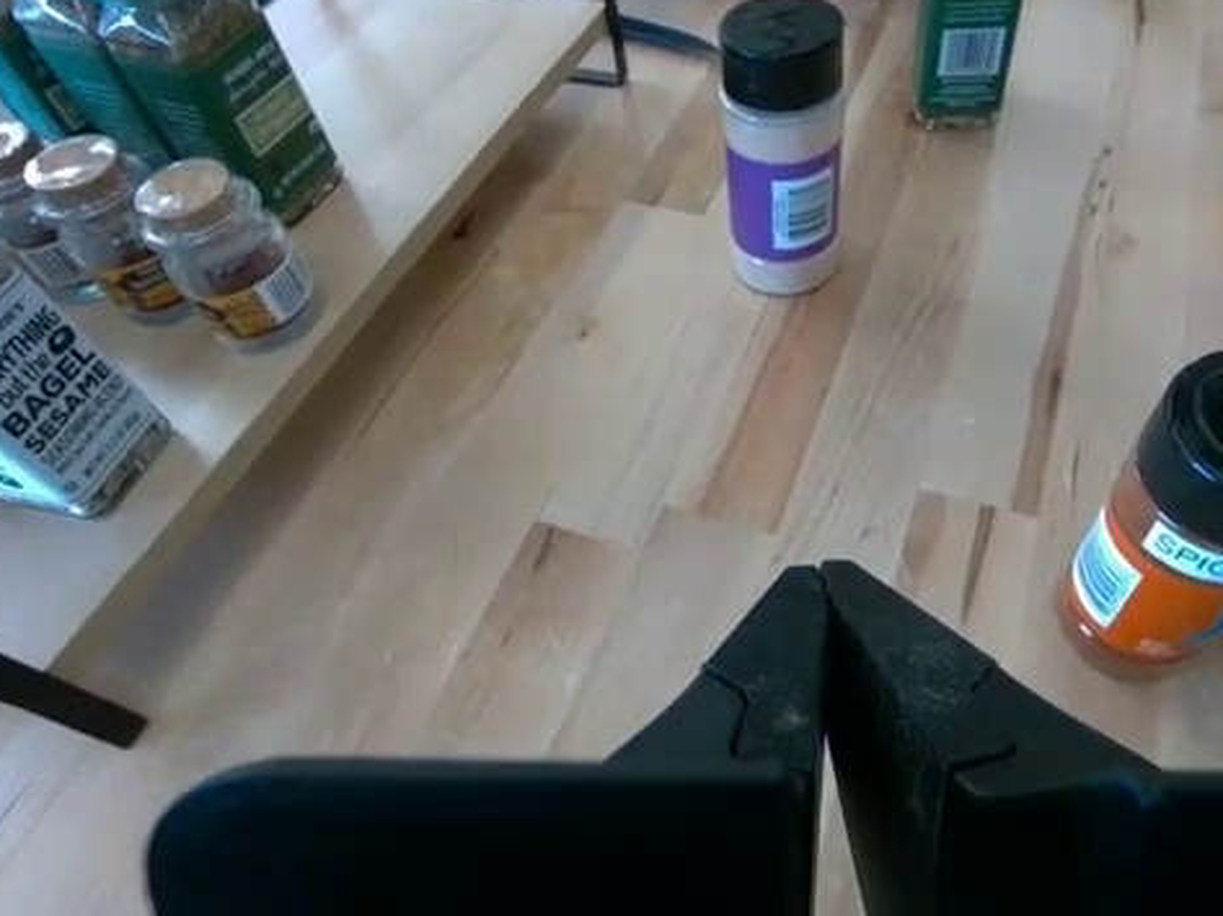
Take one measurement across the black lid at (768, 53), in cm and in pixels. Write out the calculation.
Physical span ~ 4.2 cm
Edges: (722, 53), (841, 53)
Apparent span = 841 - 722 = 119 px
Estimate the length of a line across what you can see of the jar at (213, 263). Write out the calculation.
Physical span ~ 4.0 cm
Edges: (178, 288), (276, 220)
Apparent span = sqrt((276 - 178)**2 + (288 - 220)**2) = 119 px
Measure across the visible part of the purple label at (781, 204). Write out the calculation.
Physical span ~ 4.3 cm
Edges: (729, 208), (835, 200)
Apparent span = sqrt((835 - 729)**2 + (208 - 200)**2) = 106 px
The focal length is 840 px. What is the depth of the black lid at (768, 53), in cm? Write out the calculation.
Depth = focal length * physical span / apparent span = 840 * 4.2 / 119 = 29.6 cm
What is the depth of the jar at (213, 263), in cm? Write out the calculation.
Depth = focal length * physical span / apparent span = 840 * 4.0 / 119 = 28.2 cm
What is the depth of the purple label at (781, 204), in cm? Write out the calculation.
Depth = focal length * physical span / apparent span = 840 * 4.3 / 106 = 34.1 cm
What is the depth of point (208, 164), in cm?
28.0
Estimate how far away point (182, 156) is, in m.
0.328
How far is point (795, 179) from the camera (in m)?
0.324
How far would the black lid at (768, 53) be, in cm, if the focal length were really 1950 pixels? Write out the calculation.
Depth = focal length * physical span / apparent span = 1950 * 4.2 / 119 = 68.8 cm
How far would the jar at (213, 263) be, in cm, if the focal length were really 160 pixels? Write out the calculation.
Depth = focal length * physical span / apparent span = 160 * 4.0 / 119 = 5.4 cm
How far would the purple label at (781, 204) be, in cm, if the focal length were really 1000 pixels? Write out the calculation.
Depth = focal length * physical span / apparent span = 1000 * 4.3 / 106 = 40.6 cm
